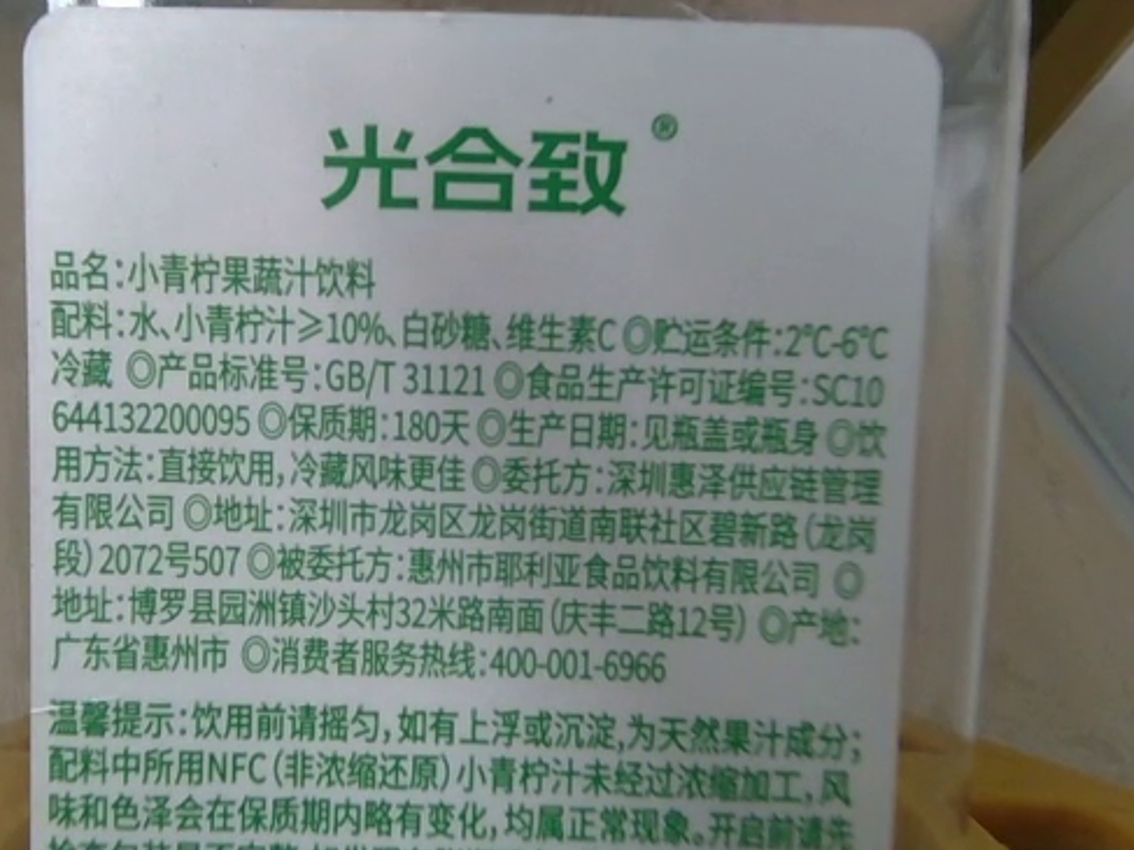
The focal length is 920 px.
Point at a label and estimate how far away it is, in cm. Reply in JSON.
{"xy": [476, 352], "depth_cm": 5.6}
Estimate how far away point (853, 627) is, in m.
0.057
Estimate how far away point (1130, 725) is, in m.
0.417
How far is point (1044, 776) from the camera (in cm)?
7.4
